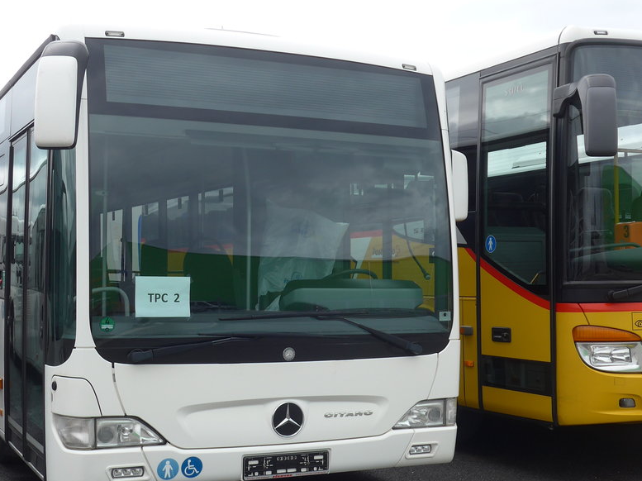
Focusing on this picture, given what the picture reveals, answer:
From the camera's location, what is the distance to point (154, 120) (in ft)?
16.4

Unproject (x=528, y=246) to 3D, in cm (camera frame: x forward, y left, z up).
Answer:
(673, -145, -4)

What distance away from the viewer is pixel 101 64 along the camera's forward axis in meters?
4.94

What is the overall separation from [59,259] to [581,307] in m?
3.44

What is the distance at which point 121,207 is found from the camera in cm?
479

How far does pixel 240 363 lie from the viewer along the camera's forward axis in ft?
16.4

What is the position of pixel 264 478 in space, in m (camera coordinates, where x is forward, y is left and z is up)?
(5.03, 0.30, -1.27)

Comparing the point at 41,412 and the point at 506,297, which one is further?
the point at 506,297

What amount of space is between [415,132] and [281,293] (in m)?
1.36

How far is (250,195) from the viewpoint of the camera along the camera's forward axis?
5.13 metres

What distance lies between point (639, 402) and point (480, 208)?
6.25 feet

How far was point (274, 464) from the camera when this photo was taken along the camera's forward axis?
509cm

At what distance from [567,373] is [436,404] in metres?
1.24

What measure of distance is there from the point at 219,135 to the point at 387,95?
114 centimetres

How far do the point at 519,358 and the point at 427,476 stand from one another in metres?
1.07

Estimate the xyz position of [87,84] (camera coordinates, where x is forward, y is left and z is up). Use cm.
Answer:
(488, 121, 81)

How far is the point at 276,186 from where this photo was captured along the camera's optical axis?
5.22 m

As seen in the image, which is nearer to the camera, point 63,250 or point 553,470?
point 63,250

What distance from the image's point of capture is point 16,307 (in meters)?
5.91

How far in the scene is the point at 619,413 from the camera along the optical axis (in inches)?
248
